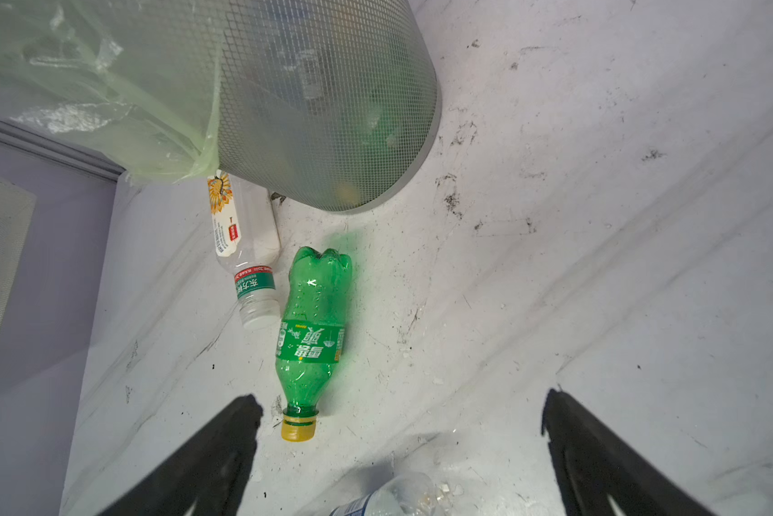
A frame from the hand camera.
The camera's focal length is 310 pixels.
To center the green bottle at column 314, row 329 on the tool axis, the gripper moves 7.7 cm left and 10.4 cm down.
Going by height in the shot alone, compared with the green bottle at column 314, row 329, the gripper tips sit lower.
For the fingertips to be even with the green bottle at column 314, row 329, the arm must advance 14.9 cm.
